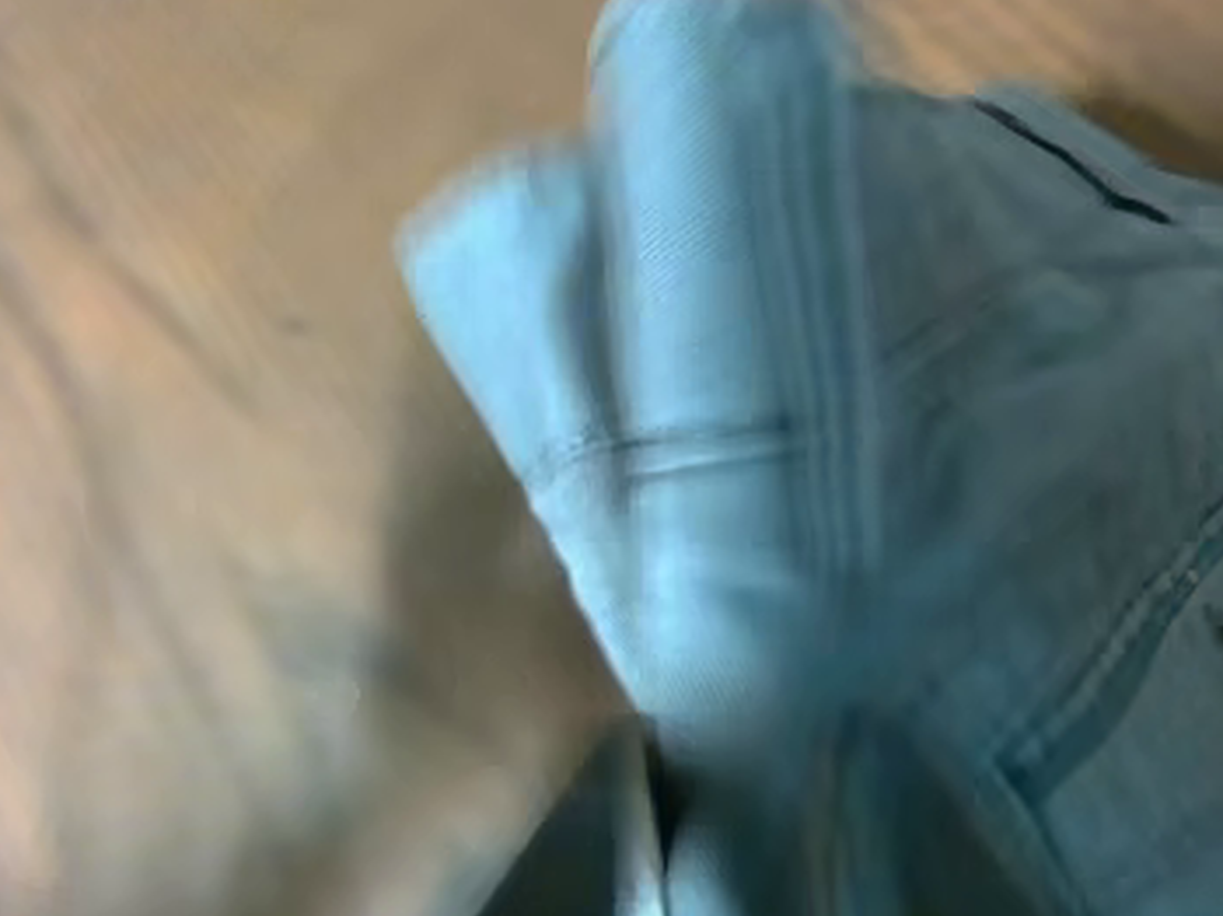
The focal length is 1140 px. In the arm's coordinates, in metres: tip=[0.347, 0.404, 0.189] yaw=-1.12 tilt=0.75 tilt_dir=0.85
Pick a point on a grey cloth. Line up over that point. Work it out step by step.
Grey cloth: at (1067, 529)
Where the gripper would land: (738, 799)
Offset right in the image ≈ 0.016 m
Offset up in the image ≈ 0.041 m
Image right, in the arm's axes = (cos(yaw), sin(yaw)) = (cos(-1.12), sin(-1.12)) = (0.436, -0.900)
Image up, in the arm's axes = (-sin(yaw), cos(yaw)) = (0.900, 0.436)
Move = offset right * image right + offset up * image up = 0.016 * (0.436, -0.900) + 0.041 * (0.900, 0.436) = (0.044, 0.003) m
Target = tip + move = (0.347, 0.404) + (0.044, 0.003) = (0.391, 0.407) m
Distance to move = sqrt(0.044^2 + 0.003^2) = 0.044 m
Lined up before the move (within 0.02 m)? 0.044 >= 0.02, so no
